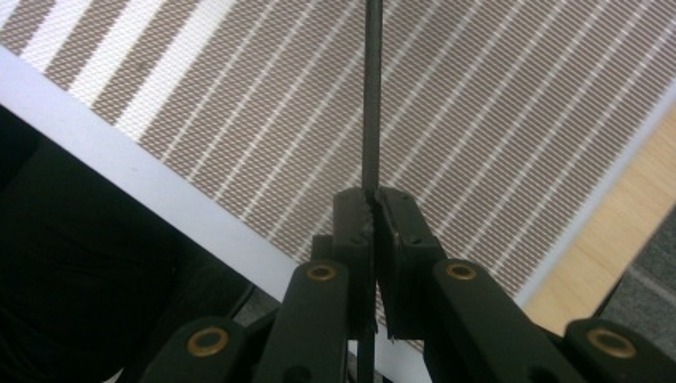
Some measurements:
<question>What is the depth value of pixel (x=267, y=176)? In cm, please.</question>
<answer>13.3</answer>
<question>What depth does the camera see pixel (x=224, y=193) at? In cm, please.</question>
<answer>13.3</answer>
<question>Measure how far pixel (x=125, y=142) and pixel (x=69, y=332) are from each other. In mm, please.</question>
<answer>204</answer>
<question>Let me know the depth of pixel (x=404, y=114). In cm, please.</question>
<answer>13.2</answer>
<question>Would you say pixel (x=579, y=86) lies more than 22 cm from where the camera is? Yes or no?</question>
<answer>No</answer>
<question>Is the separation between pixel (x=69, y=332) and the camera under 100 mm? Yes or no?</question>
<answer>No</answer>
